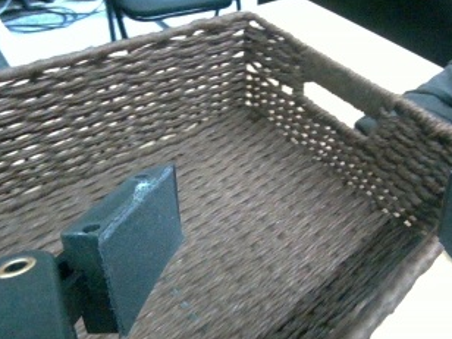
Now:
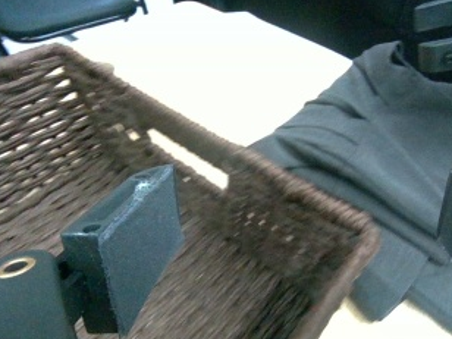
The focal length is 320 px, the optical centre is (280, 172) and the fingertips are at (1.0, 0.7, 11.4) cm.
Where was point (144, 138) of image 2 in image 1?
[298, 91]
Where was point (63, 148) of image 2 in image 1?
[222, 95]
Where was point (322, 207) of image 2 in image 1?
out of view
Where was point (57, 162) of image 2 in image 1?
[215, 105]
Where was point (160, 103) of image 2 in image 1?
[333, 60]
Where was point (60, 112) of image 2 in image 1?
[231, 65]
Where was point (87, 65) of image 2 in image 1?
[273, 28]
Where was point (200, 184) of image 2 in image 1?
[341, 131]
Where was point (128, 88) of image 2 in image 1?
[307, 48]
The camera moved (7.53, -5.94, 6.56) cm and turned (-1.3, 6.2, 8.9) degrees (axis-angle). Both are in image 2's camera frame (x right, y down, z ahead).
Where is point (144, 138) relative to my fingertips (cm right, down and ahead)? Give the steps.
Same point in image 1: (298, 91)
Lens distortion: small
Without the rotation = (298, 91) rotated by (1.3, -6.2, -8.9) degrees = (250, 84)
Disparity in x = 250 - 144 = 106 px
Pixels from centre = 250 - 280 = -30 px
Depth = (focal length * move right - pixels from centre * move ahead) / disparity = (320 * 7.53 - (-30) * 6.56) / 106 = (2409.6 - (-196.8)) / 106 = 2606.4 / 106 = 24.6 cm
Right of the camera = (x - centre x) * depth / focal length = (144 - 280) * 24.6 / 320 = -10.5 cm
Down from the camera = (y - centre y) * depth / focal length = (138 - 172) * 24.6 / 320 = -2.6 cm
From the fingertips = (right, down, depth) - fingertips = (-10.5, -2.6, 24.6) - (1.0, 0.7, 11.4) = (-11.5, -3.3, 13.2) cm
Is that point where the fingertips would close? no
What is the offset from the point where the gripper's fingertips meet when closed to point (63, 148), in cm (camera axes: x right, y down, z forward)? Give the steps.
Same point in image 1: (222, 95)
Lens distortion: small
Without the rotation = (222, 95) rotated by (1.3, -6.2, -8.9) degrees = (173, 98)
Disparity in x = 173 - 63 = 110 px
Pixels from centre = 173 - 280 = -107 px
Depth = (focal length * move right - pixels from centre * move ahead) / disparity = (320 * 7.53 - (-107) * 6.56) / 110 = (2409.6 - (-701.92)) / 110 = 3111.52 / 110 = 28.3 cm
Right of the camera: about -19.4 cm
Down from the camera: about -2.1 cm
From the fingertips = (right, down, depth) - fingertips = (-19.4, -2.1, 28.3) - (1.0, 0.7, 11.4) = (-20.4, -2.8, 16.9) cm
Is that point where the fingertips would close? no
